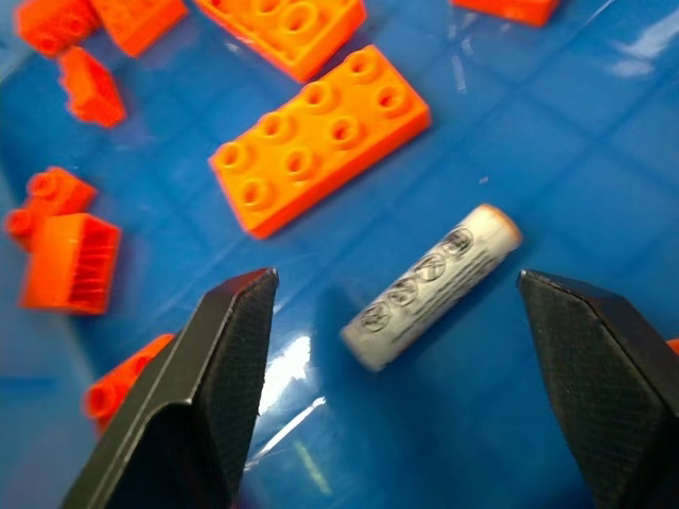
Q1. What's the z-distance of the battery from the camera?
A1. 10 cm

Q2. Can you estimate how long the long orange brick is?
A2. 7 cm

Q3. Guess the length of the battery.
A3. 5 cm

